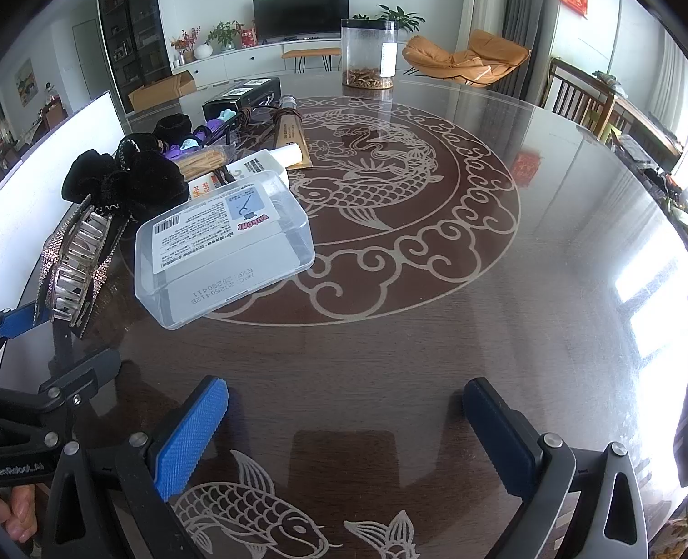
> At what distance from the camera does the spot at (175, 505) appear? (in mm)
77
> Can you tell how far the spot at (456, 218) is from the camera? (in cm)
17.9
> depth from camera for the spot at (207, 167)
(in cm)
18.4
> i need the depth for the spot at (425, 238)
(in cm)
16.6
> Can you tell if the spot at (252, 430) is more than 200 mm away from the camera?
no
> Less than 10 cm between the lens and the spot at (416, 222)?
no
